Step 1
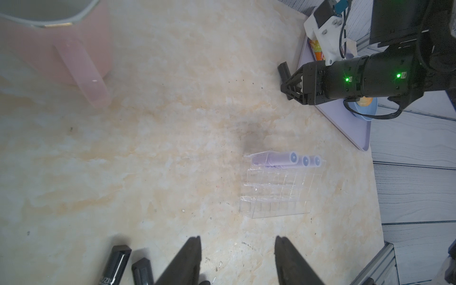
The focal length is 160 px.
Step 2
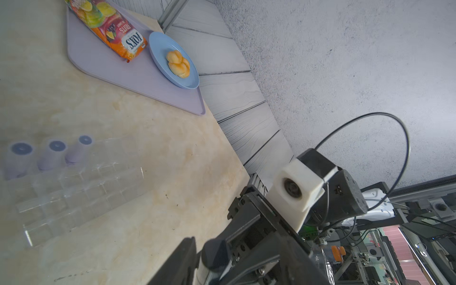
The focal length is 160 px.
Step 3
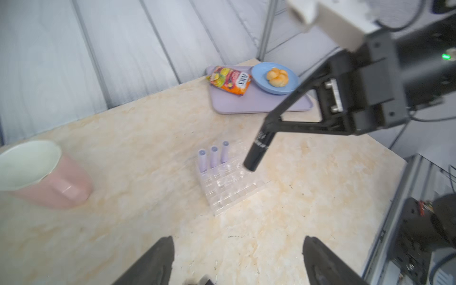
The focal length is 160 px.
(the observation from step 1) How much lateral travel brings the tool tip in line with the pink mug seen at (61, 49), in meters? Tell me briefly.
Approximately 0.110 metres to the left.

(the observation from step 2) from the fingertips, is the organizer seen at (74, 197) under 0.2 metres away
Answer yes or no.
No.

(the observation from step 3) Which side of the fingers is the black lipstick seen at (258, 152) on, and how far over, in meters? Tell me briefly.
My estimate is 0.028 metres to the right.

